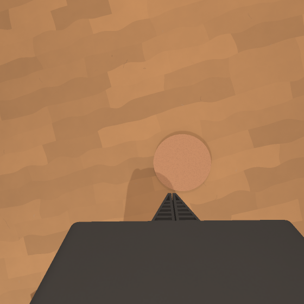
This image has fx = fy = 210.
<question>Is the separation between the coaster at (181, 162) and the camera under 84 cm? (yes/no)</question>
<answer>Yes.</answer>
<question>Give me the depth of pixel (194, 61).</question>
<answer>35.4 cm.</answer>
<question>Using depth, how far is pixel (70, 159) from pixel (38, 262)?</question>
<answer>20.9 cm.</answer>
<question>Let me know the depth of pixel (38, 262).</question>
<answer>39.9 cm.</answer>
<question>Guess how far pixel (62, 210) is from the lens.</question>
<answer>39.0 cm.</answer>
